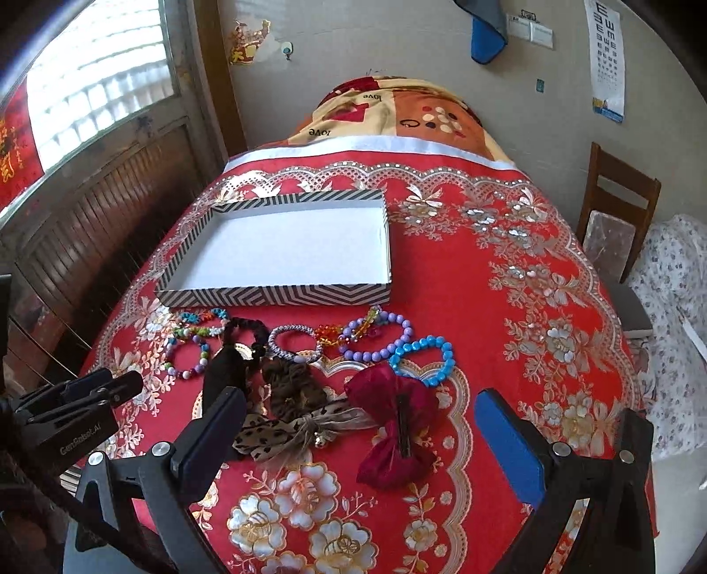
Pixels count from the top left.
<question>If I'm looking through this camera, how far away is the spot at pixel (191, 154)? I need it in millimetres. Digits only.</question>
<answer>626</answer>
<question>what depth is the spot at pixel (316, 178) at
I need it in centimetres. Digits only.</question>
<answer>50.5</answer>
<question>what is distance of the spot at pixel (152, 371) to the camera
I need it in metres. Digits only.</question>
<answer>0.279</answer>
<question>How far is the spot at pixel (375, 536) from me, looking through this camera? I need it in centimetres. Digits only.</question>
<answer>17.0</answer>
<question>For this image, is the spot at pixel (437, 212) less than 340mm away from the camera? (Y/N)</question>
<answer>N</answer>
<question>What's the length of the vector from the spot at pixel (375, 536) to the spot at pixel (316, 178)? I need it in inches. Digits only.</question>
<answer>22.7</answer>
